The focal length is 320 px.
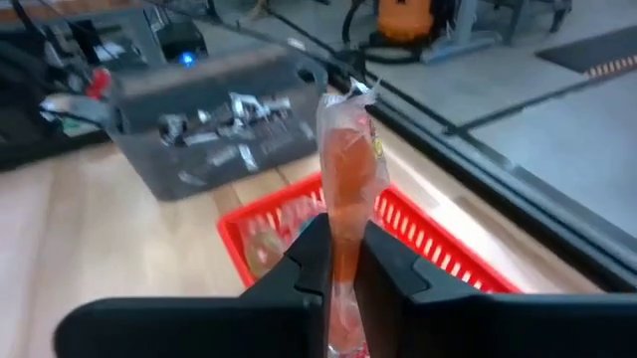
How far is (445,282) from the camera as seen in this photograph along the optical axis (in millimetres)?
64

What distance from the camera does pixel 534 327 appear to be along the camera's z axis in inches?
1.42

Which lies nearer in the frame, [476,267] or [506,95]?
[476,267]

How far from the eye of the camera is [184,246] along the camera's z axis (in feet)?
0.870

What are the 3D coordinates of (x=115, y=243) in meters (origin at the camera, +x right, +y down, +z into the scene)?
(-0.169, 0.056, 0.271)

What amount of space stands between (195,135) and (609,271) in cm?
34.2

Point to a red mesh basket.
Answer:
(423,239)

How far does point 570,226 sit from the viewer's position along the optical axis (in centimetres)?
23.5

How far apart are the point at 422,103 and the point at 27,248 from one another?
208.5 cm

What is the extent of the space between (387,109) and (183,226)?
253 mm

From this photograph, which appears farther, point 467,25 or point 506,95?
point 467,25

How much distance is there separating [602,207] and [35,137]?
1.804 m

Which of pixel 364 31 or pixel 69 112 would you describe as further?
pixel 364 31

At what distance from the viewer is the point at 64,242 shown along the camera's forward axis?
276 millimetres

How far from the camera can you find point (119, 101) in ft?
1.035

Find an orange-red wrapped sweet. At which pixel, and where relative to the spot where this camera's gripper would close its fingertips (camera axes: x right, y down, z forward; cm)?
[344,189], offset (-0.3, -1.5, -2.2)

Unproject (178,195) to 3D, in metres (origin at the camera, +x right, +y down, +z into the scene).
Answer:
(-0.130, 0.018, 0.306)

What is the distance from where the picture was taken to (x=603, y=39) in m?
2.658

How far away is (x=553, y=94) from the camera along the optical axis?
2066mm
